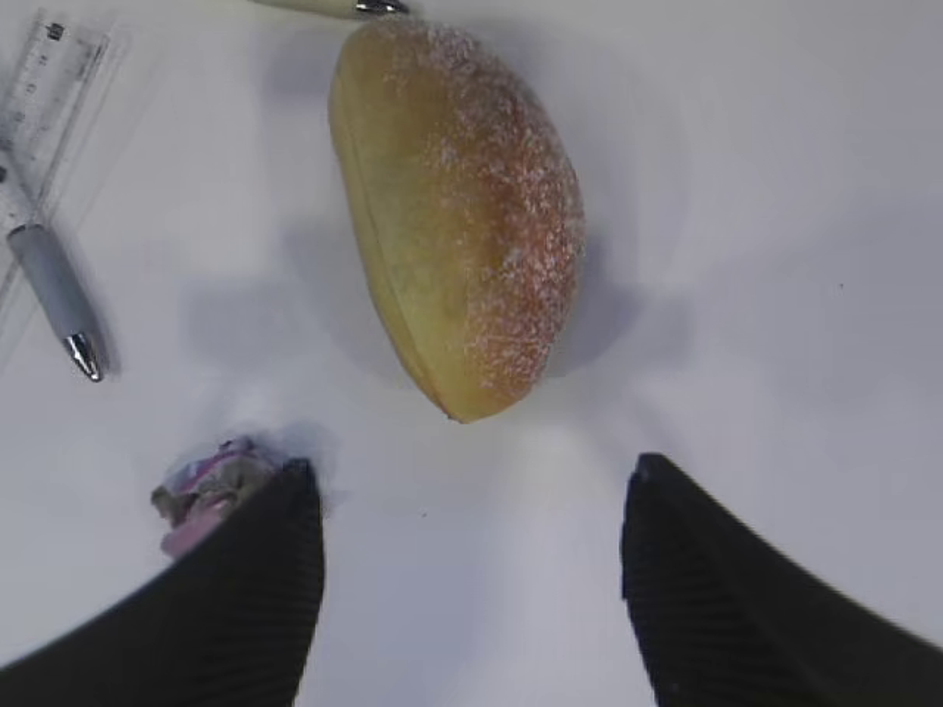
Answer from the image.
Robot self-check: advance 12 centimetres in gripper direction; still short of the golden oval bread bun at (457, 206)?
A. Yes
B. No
B. No
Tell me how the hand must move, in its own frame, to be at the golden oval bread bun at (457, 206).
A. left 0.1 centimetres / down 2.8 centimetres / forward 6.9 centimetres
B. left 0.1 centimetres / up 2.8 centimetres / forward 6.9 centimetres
B. left 0.1 centimetres / up 2.8 centimetres / forward 6.9 centimetres
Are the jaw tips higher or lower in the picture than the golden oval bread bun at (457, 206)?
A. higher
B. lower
B. lower
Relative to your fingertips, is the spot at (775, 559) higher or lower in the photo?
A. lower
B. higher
A. lower
